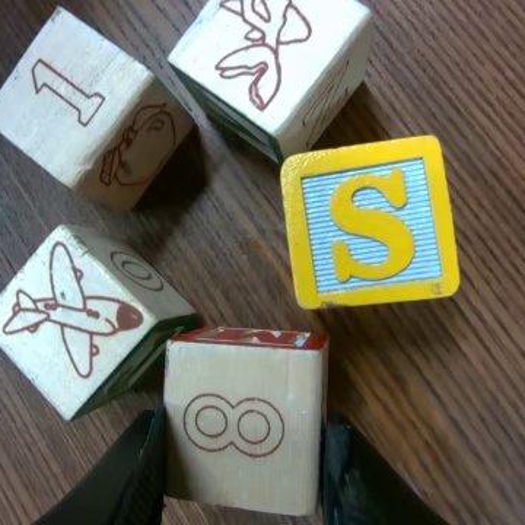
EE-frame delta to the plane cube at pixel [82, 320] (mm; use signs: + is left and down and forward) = [+33, -20, +12]
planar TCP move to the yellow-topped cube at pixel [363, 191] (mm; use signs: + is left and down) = [-22, -46]
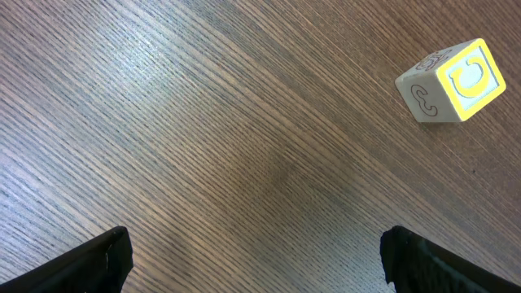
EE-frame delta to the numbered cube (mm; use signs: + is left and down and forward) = [-93, -44, +57]
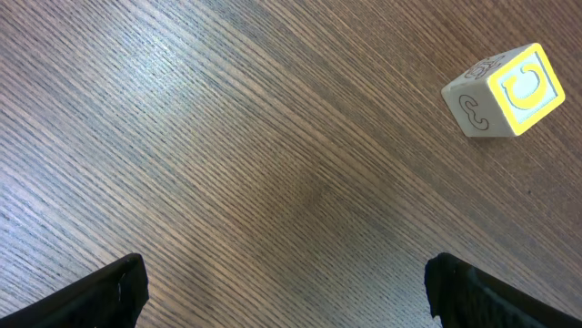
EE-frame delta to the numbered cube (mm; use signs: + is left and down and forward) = [-93, -44, +57]
